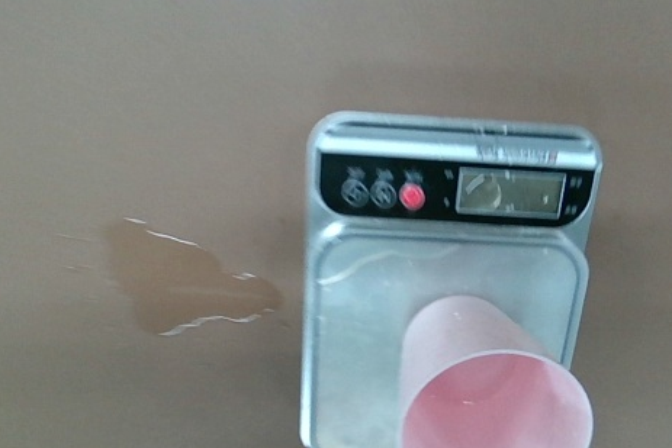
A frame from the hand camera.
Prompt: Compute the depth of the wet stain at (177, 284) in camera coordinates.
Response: Around 32.4 centimetres.

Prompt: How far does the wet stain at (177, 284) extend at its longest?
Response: Around 8.5 centimetres.

